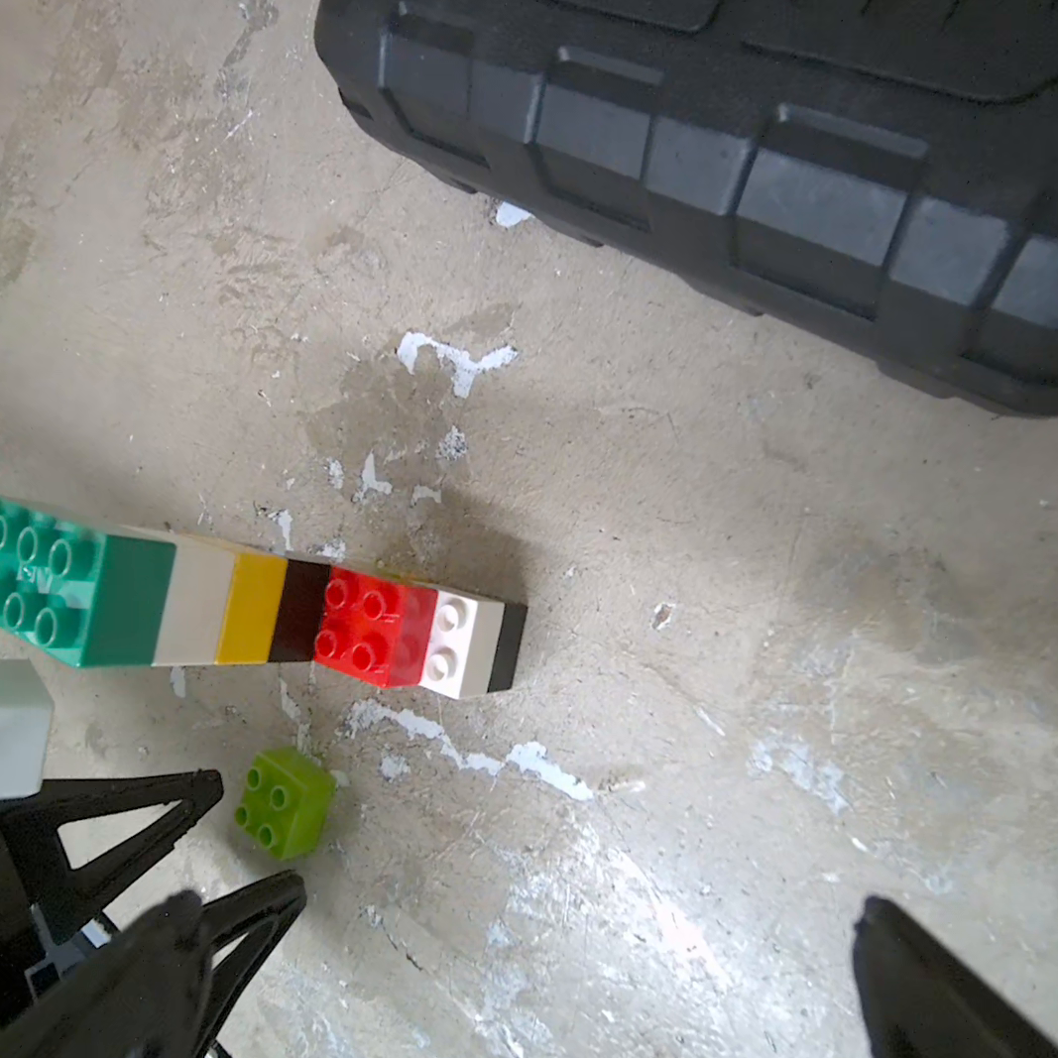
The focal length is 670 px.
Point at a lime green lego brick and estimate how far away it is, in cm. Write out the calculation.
Pixel: (285, 790)
Opposite edges: (244, 790), (325, 816)
Apparent size = sqrt((325 - 244)**2 + (816 - 790)**2) = 85 px
True size ~ 3.7 cm
Distance = focal length * true size / apparent size = 670 * 3.7 / 85 = 29.2 cm
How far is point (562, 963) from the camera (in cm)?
24.0
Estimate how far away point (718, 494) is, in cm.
23.0
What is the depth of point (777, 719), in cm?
21.5
